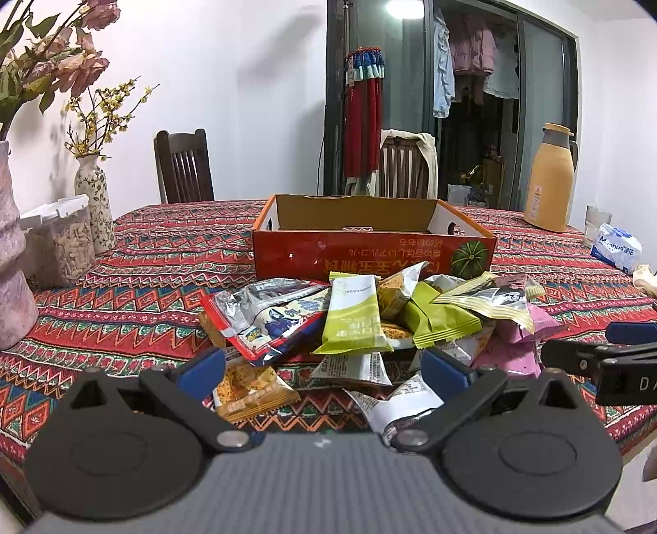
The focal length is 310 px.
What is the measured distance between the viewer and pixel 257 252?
38.1 cm

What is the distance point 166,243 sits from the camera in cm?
53.2

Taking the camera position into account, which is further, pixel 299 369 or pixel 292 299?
pixel 292 299

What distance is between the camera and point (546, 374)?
0.078m

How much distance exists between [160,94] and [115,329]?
3.052 feet

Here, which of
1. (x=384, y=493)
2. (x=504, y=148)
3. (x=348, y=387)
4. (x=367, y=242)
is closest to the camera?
(x=384, y=493)

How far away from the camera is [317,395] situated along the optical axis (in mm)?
234

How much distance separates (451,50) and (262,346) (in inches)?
138.03

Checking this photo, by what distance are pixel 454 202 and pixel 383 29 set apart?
101.96 inches

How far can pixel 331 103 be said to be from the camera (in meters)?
1.758

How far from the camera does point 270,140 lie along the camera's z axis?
1967 mm

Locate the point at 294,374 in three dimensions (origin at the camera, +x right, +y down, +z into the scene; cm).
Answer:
(-2.6, 8.7, 25.4)

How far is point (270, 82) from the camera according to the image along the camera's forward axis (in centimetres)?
179.0

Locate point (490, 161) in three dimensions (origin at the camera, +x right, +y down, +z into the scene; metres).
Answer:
(2.319, -1.570, 3.617)

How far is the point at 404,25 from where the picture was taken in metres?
1.727

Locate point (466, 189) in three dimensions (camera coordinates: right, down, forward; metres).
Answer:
(1.948, -1.158, 3.761)

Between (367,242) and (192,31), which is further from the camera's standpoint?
(192,31)

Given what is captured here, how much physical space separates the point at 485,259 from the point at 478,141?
4.107 m

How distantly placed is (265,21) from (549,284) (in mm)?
2268

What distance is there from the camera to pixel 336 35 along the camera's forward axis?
1637mm

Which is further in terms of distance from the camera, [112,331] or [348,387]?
[112,331]

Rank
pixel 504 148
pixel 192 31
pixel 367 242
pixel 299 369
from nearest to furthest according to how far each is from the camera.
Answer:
pixel 299 369
pixel 367 242
pixel 192 31
pixel 504 148

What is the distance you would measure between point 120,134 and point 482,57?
9.988ft
